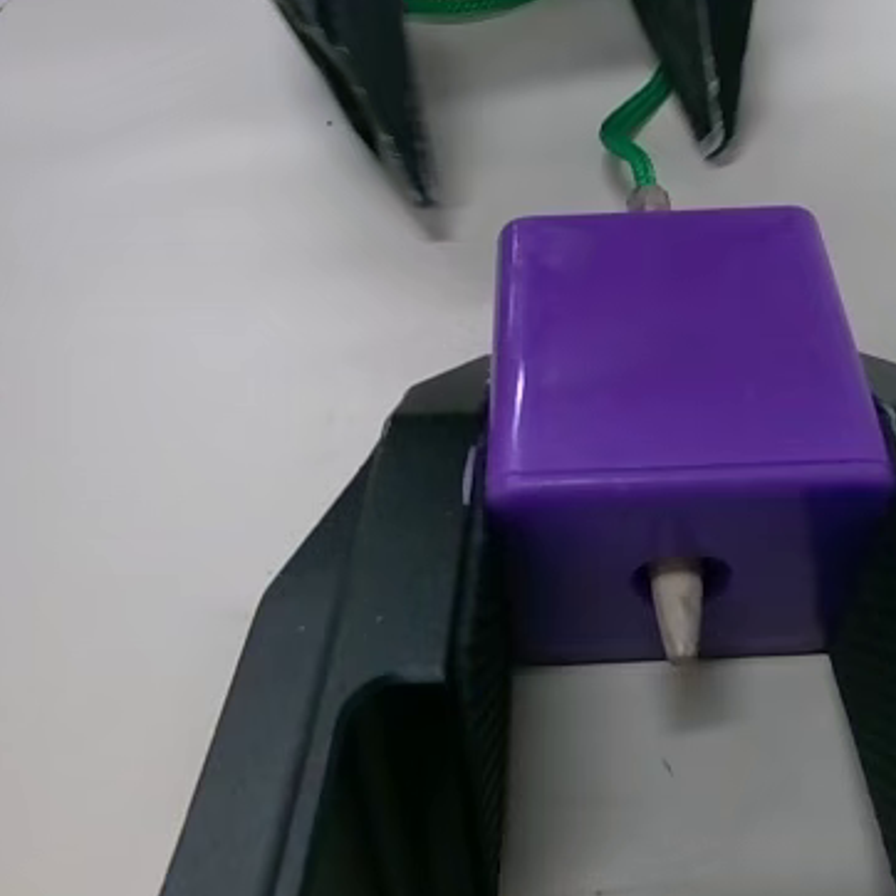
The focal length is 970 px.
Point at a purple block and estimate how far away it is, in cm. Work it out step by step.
Pixel: (686, 412)
Edge pixels: (491, 441), (877, 427)
Size in the image = sqrt((877 - 491)^2 + (441 - 427)^2) = 386 px
Physical size: about 2.9 cm
Depth = focal length * physical size / size in the image = 970 * 2.9 / 386 = 7.3 cm
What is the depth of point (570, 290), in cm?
8.2
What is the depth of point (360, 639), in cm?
6.0
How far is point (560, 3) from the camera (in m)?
0.16
